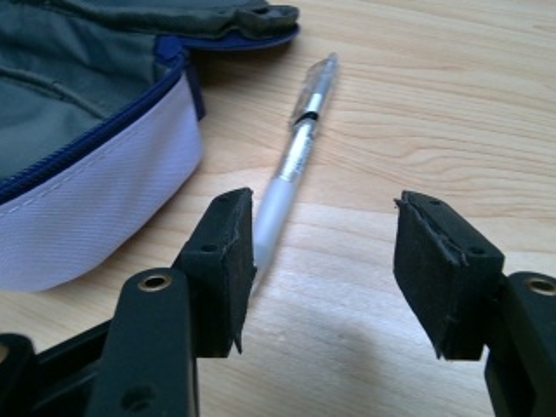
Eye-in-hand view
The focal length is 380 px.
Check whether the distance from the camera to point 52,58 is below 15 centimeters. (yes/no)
no
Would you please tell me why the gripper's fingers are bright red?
They're actually black, not red.
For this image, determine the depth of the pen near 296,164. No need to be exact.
16 centimeters
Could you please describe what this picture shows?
A black two-fingered gripper is reaching over a light wood-grain surface, where a pen lies next to a pale lilac fabric case with a dark lining.
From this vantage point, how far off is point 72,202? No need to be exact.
11 centimeters
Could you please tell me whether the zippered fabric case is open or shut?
The fabric case is open.
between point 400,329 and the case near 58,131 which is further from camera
the case near 58,131
